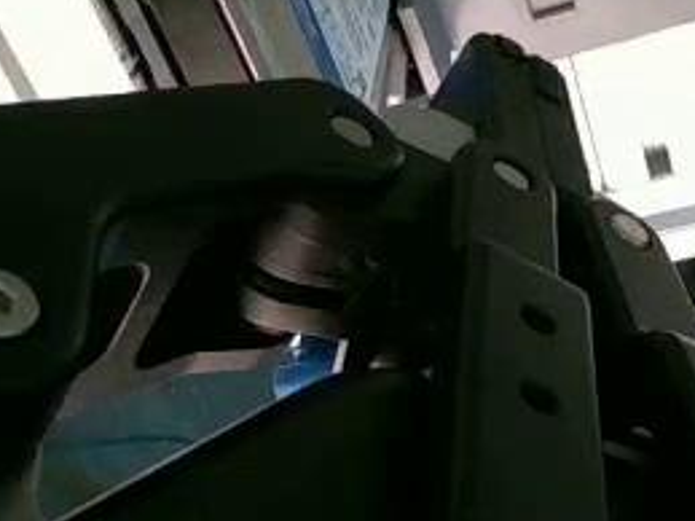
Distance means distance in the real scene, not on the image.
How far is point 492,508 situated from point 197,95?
0.174 ft

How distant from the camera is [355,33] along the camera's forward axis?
244 mm

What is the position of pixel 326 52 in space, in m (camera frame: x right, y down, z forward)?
(-0.004, -0.043, 0.217)

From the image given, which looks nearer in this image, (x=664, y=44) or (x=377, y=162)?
(x=377, y=162)

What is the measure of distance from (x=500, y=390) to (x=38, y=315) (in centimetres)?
3.5

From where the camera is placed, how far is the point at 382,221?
109mm

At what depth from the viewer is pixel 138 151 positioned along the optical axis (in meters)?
0.10

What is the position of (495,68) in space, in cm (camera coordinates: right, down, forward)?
(2.1, -2.7, 14.6)

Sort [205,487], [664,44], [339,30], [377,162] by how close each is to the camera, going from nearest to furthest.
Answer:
[205,487], [377,162], [339,30], [664,44]

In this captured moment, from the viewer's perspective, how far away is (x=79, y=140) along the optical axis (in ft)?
0.31

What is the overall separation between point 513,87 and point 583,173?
0.02m

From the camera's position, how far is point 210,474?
0.255 ft

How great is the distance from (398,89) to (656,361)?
0.18 m

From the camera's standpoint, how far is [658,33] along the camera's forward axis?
328 mm

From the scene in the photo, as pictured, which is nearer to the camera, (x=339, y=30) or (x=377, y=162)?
(x=377, y=162)

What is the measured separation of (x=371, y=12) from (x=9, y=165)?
0.19 metres

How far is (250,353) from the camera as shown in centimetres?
11.7

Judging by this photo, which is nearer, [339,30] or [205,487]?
[205,487]

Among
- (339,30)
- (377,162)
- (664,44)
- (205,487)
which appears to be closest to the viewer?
(205,487)

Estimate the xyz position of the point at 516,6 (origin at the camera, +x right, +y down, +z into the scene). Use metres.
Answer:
(0.051, -0.076, 0.312)

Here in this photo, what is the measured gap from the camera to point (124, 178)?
0.307 feet

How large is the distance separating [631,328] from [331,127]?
1.45 inches

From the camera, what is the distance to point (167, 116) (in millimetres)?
102
